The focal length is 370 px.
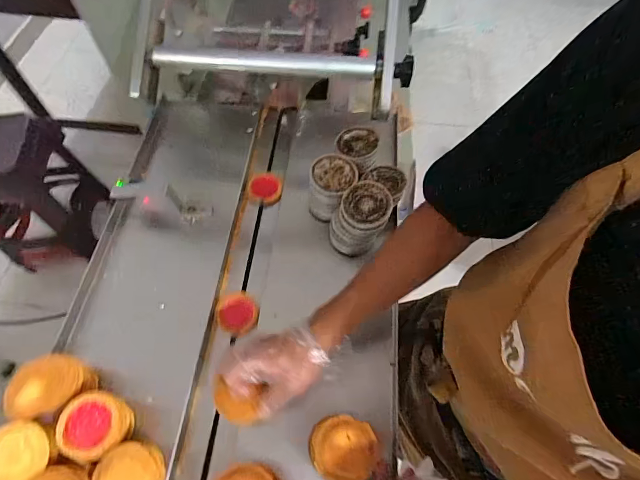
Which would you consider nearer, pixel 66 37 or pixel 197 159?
pixel 197 159

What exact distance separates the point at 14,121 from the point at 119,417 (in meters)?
1.244

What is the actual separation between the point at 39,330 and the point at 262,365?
1.338 m

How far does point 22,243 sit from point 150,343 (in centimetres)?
111.9

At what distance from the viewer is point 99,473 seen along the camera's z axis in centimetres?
42.1

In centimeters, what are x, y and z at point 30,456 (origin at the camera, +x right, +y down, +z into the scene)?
(-33.3, 24.9, 41.3)

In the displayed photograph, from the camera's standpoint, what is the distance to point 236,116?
87.2 centimetres

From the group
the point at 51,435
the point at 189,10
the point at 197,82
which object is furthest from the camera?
the point at 197,82

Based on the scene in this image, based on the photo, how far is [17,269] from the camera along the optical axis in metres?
1.376

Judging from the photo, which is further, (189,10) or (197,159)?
(197,159)

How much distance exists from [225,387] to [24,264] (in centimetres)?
137.4

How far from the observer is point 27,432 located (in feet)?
1.379

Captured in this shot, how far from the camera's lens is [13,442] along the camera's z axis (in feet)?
1.360

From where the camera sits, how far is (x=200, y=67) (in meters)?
0.622

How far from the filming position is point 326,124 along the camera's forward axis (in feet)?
2.799

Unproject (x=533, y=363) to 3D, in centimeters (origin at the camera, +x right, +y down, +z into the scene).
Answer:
(14.9, 8.6, 26.5)

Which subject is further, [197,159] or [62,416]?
[197,159]

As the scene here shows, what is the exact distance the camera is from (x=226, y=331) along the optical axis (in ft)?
1.898

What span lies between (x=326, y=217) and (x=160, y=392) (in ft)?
1.303

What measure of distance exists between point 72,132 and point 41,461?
5.339ft

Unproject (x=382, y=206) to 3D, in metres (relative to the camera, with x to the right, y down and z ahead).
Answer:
(0.095, -0.050, 0.570)

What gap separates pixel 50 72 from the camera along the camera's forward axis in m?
1.688

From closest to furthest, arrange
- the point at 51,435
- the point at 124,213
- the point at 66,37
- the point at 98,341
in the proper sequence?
the point at 51,435 < the point at 98,341 < the point at 124,213 < the point at 66,37
